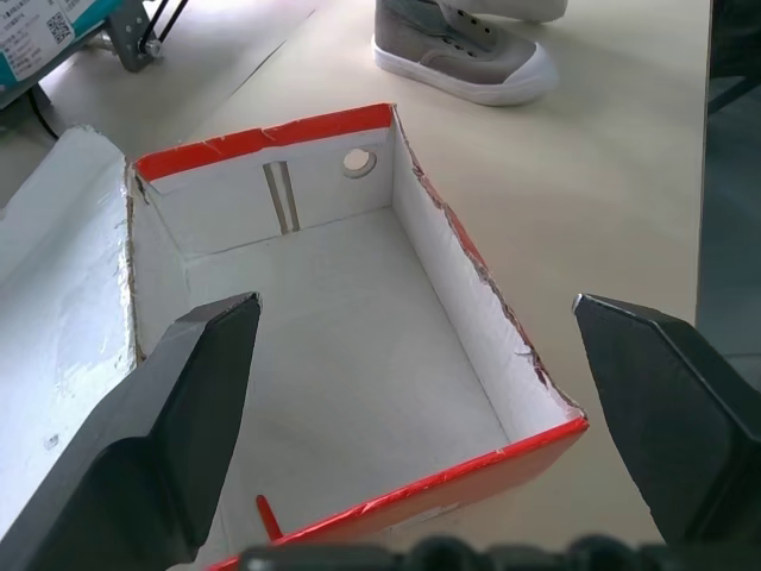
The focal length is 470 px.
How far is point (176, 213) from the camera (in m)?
0.258
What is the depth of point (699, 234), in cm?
29.8
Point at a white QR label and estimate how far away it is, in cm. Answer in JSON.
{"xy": [36, 30], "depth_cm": 27.8}
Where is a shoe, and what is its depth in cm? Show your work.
Location: (429, 42)
Opposite edges: (376, 22), (552, 87)
Size in the image = sqrt((552 - 376)^2 + (87 - 22)^2) = 188 px
Physical size: about 15.6 cm
Depth = focal length * physical size / size in the image = 470 * 15.6 / 188 = 39.0 cm
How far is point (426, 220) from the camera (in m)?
0.241
